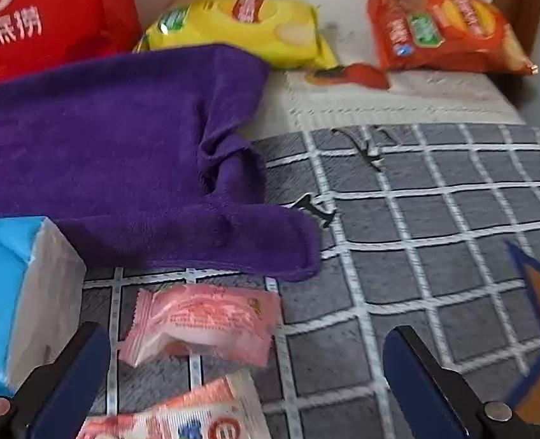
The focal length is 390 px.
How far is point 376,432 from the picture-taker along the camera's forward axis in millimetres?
151

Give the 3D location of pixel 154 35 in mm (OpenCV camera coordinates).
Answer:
(-106, -172, 327)

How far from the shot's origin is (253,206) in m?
0.20

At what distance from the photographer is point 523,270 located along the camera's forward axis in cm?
20.3

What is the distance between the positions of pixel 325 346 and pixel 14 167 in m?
0.27

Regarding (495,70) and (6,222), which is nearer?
(6,222)

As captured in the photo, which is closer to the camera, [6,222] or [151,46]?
[6,222]

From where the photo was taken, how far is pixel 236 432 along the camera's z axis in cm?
14.3

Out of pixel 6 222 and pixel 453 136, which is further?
pixel 453 136

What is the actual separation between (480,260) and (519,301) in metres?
0.04

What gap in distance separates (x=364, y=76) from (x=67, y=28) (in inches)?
11.09

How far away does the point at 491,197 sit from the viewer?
241mm

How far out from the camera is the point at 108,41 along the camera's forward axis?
12.20 inches

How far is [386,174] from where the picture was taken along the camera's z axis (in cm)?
25.3

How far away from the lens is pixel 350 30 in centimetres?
43.3

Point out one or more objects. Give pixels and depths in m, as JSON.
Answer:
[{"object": "yellow chip bag", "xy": [239, 28], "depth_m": 0.334}, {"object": "long pink-and-white packet", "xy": [176, 433], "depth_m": 0.138}, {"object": "pink wrapped snack", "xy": [204, 320], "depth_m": 0.165}, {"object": "orange chip bag", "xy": [445, 34], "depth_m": 0.347}, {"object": "purple towel", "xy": [103, 153], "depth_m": 0.274}]

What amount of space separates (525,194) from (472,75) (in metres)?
0.19

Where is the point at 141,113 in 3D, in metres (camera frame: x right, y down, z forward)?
(-0.104, -0.087, 0.301)
